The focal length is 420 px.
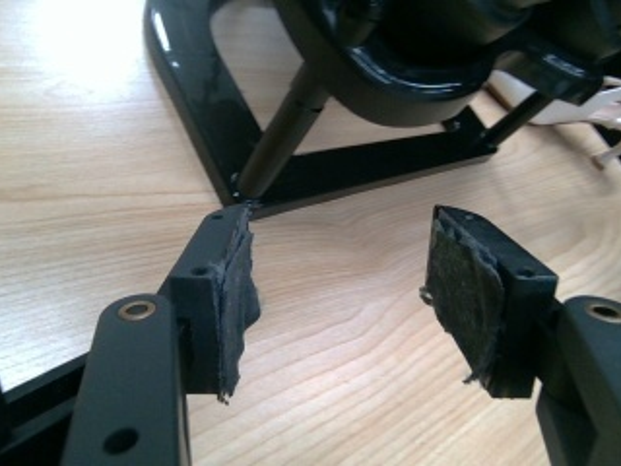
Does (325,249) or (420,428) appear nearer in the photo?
(420,428)

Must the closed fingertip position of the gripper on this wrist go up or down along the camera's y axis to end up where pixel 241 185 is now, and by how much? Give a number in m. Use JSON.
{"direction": "up", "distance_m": 0.030}

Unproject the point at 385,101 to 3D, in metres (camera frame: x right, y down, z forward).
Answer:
(0.027, -0.047, 0.152)

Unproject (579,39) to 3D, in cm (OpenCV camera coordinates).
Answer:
(14.8, -10.7, 23.4)

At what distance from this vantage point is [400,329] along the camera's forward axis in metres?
0.232

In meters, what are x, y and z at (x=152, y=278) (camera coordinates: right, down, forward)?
(-0.068, 0.020, 0.179)

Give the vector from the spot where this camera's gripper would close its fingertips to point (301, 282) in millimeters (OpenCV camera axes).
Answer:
(-12, 19, 102)

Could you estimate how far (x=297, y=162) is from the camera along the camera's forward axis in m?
0.242

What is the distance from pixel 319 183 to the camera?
243 millimetres

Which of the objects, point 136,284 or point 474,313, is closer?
point 474,313

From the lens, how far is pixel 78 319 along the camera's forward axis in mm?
157

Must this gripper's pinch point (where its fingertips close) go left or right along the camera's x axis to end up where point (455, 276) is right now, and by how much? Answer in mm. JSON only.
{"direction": "right", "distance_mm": 26}

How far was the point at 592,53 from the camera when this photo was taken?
0.242 meters

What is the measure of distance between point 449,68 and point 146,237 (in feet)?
0.475

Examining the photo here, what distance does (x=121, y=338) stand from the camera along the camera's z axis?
0.063 metres

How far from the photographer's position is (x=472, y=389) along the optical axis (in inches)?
9.28

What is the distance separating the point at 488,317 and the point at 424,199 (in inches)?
8.93

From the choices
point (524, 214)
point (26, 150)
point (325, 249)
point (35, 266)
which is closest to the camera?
point (35, 266)

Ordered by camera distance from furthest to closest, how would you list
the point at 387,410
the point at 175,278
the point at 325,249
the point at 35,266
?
the point at 325,249 → the point at 387,410 → the point at 35,266 → the point at 175,278

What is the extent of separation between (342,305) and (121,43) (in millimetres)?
193

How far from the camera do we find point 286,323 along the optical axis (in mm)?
199

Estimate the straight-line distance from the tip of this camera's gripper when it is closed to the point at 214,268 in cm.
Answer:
4.4

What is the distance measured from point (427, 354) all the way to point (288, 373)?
0.087 metres

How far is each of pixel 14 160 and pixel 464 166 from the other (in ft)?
1.011

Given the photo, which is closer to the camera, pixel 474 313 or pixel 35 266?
pixel 474 313

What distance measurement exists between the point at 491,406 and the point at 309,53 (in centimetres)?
20.9

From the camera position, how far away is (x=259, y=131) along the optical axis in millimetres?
237
